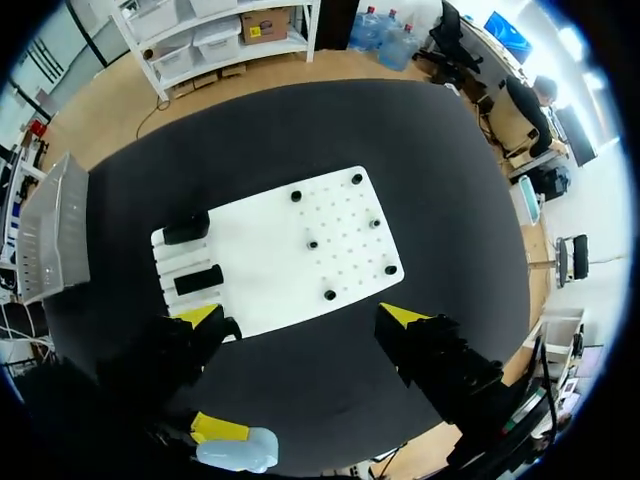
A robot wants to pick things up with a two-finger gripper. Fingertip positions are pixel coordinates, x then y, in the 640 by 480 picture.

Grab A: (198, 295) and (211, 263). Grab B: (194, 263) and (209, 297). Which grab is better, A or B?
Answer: B

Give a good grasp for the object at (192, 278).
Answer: [[199, 261], [209, 297]]

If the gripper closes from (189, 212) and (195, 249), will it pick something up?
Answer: Yes

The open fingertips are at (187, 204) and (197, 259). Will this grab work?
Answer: Yes

